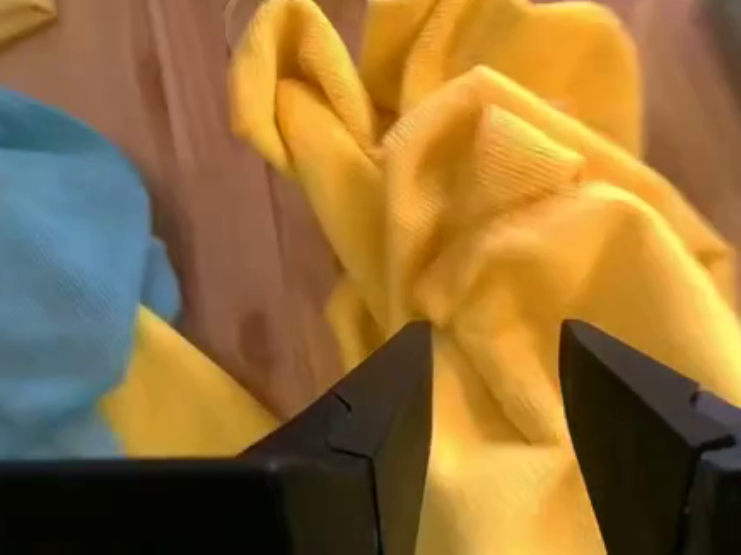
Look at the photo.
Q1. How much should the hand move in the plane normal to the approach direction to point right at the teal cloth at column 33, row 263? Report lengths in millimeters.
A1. 203 left / 39 down

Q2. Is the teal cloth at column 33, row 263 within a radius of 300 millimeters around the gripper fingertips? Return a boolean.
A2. True

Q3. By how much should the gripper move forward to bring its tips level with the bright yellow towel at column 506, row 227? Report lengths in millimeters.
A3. 85

